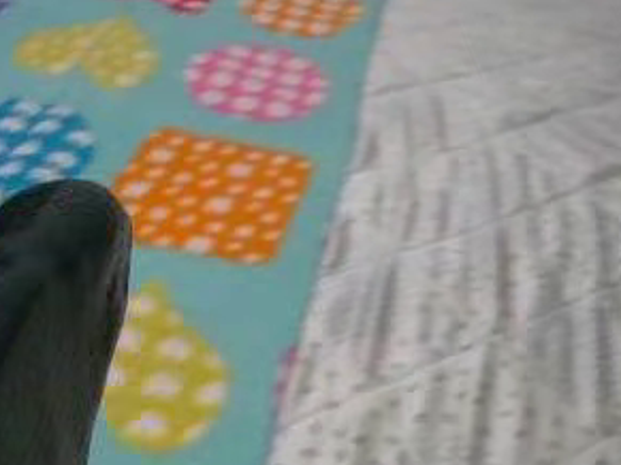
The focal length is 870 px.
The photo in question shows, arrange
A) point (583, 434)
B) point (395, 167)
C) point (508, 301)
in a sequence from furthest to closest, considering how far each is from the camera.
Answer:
point (395, 167) > point (508, 301) > point (583, 434)

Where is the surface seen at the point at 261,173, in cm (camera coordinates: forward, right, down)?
(66.9, -3.7, -4.6)

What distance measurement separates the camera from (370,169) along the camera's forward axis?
68.8 centimetres

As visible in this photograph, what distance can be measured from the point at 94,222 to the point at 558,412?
0.470 metres

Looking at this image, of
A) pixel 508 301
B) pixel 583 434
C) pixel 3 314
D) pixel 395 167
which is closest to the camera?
pixel 3 314

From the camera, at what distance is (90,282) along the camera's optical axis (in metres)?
0.088

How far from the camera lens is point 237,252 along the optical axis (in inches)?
23.42

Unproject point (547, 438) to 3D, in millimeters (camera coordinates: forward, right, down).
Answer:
(500, 137, 118)

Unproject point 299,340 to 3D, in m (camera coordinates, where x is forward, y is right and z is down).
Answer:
(0.539, -0.006, 0.065)

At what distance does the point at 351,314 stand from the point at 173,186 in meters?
0.173

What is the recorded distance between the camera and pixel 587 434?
0.506 m

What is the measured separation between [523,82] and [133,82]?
0.372m

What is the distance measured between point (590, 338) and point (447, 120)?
0.867 feet

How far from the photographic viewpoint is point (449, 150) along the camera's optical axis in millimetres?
724

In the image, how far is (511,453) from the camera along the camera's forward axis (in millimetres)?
489

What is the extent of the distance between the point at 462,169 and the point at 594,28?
36.0 centimetres

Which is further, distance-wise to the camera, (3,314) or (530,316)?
(530,316)

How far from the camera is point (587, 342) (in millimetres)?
564

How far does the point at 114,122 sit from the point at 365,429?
0.341 m

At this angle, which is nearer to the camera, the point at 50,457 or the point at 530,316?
the point at 50,457

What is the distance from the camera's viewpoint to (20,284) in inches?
2.97

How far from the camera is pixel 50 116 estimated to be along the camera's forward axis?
69.4 centimetres

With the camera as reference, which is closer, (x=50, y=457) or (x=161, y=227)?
(x=50, y=457)
